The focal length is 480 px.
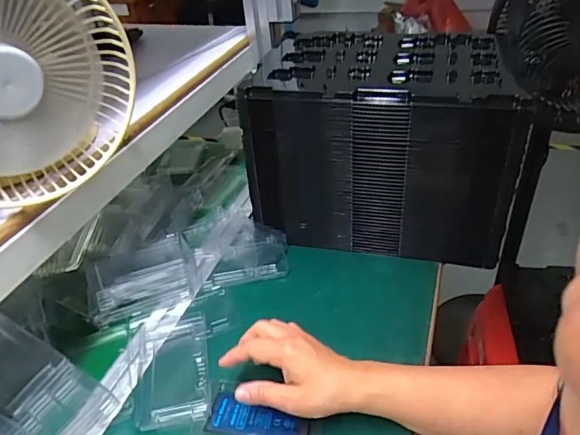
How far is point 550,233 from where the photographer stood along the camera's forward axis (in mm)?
1810

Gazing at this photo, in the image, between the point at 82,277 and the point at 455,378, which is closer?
the point at 455,378

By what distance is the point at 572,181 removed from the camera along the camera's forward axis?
1750 millimetres

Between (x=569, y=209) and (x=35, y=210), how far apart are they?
187.1 cm

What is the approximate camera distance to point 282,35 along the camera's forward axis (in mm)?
738

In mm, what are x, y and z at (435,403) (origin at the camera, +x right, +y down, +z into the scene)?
(133, 171, 441)

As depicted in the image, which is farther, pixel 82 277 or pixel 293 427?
pixel 82 277

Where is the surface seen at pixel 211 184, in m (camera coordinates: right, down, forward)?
(-0.135, -0.057, 0.828)

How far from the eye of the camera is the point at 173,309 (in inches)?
24.38

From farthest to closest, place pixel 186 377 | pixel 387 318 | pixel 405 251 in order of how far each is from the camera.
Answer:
pixel 405 251, pixel 387 318, pixel 186 377

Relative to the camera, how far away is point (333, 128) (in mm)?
572

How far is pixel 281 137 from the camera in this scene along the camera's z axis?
2.007 ft

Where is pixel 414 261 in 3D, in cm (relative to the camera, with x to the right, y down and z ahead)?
(16.9, 6.0, 65.2)

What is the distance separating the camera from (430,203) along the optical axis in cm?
61.1

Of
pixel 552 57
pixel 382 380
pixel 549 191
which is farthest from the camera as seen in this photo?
pixel 549 191

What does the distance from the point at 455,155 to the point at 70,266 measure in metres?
0.508

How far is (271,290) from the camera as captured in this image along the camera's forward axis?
0.638 metres

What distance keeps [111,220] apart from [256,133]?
0.837 feet

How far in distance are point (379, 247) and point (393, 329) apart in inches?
5.26

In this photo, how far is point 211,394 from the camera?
1.636 ft

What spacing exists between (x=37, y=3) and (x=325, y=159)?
352mm

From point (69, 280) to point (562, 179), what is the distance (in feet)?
5.573

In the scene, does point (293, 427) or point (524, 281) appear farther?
point (524, 281)
